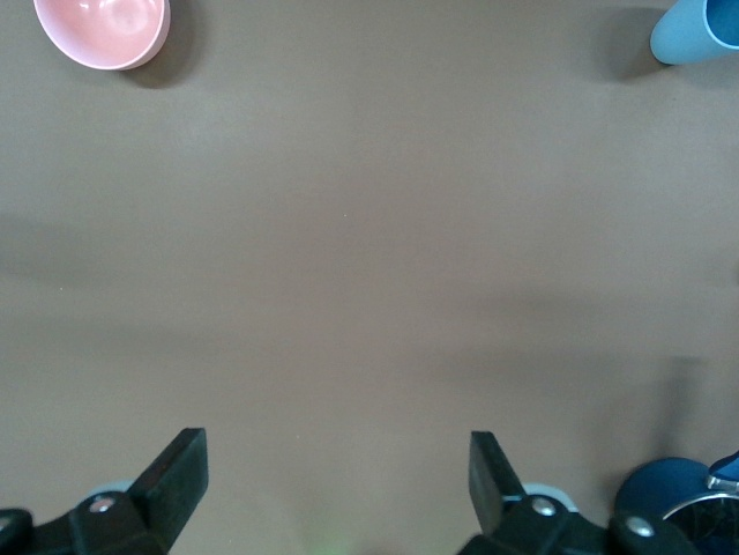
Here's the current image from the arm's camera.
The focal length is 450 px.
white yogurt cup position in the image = White yogurt cup not visible.
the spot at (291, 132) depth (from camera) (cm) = 53.6
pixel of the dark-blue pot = (676, 491)
